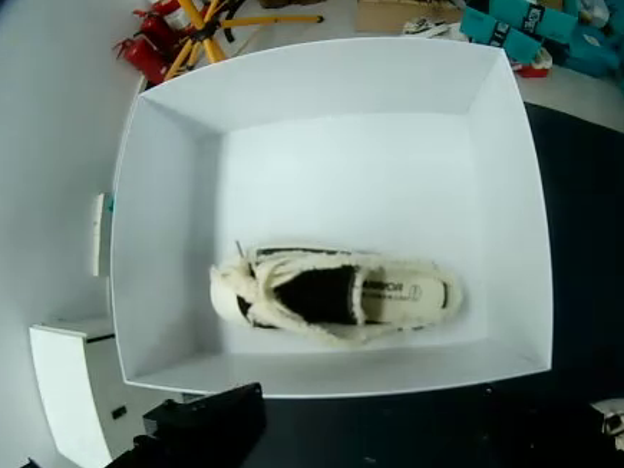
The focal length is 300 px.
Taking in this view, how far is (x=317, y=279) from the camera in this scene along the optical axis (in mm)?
280

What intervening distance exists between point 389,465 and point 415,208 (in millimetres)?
325

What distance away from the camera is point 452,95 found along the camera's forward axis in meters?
0.302

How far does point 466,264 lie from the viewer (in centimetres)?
31.1

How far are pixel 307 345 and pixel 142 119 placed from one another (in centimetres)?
32.5

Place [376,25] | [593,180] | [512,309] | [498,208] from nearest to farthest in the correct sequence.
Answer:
[512,309] → [498,208] → [593,180] → [376,25]

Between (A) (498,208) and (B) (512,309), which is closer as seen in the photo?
(B) (512,309)

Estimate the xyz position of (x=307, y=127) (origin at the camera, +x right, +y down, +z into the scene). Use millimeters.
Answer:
(-10, -138, 375)

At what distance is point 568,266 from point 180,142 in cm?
53.2

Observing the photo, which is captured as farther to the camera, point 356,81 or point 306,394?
point 356,81

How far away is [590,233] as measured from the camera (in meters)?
0.285

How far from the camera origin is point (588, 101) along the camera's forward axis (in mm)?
980

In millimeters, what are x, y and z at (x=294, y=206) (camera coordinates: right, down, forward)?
(-21, -33, 360)

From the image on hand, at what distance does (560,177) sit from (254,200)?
406mm

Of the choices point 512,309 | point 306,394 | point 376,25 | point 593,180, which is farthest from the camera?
point 376,25

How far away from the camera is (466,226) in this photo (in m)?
0.318

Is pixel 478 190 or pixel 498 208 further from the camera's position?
pixel 478 190

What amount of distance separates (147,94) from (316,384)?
34.5cm

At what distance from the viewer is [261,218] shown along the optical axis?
36.6cm

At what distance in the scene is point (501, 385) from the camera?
0.280m

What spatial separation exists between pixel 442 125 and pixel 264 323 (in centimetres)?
31.3

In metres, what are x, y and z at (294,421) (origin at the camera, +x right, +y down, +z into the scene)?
(-0.030, 0.227, 0.324)

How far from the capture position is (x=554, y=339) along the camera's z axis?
10.82 inches
